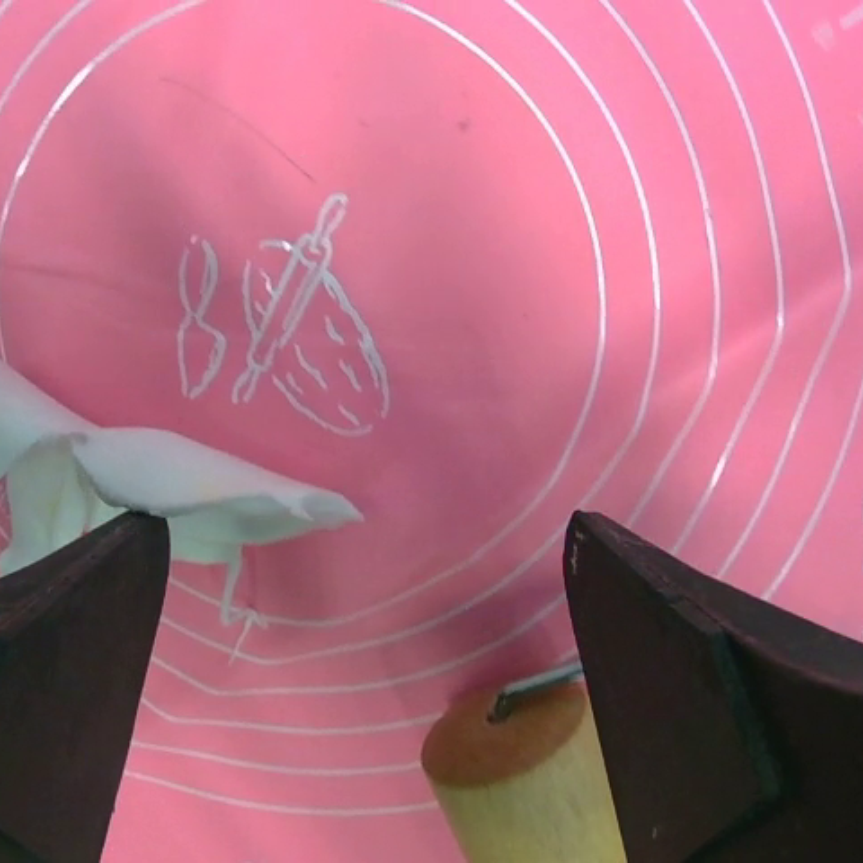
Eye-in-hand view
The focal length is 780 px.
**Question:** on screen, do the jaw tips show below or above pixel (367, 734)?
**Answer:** The jaw tips appear above pixel (367, 734) in the frame.

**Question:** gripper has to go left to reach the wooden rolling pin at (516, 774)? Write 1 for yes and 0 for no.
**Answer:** 0

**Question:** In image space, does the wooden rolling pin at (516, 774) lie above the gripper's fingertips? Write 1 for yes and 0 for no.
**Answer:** 0.

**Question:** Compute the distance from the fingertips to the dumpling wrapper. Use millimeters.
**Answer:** About 53 mm straight-line.

